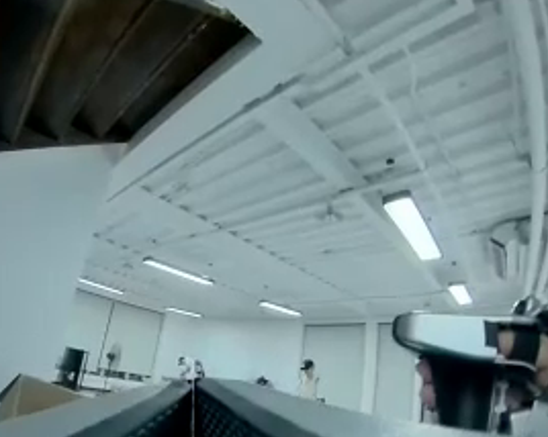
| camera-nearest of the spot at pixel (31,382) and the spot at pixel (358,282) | spot at pixel (31,382) |
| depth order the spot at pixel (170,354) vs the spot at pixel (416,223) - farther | spot at pixel (170,354) |
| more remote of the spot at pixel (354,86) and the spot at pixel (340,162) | spot at pixel (340,162) |
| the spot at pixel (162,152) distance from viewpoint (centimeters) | 192 |
